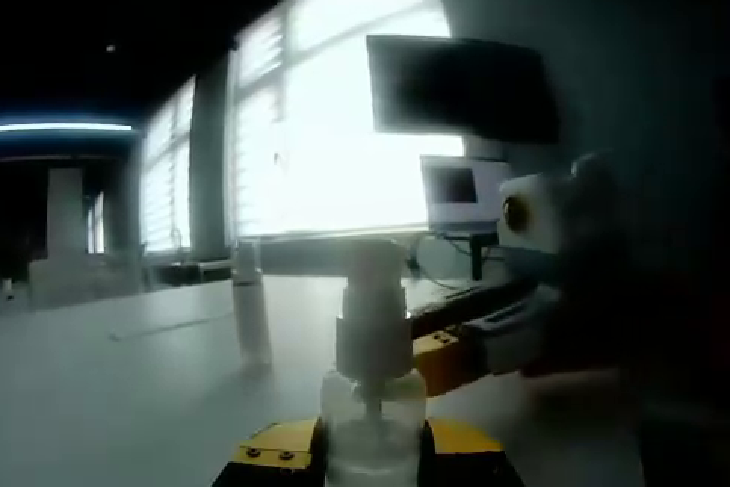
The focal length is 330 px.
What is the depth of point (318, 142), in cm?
162.2
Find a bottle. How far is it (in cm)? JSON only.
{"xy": [374, 393], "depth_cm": 9.0}
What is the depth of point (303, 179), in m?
1.716
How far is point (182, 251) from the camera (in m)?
2.557
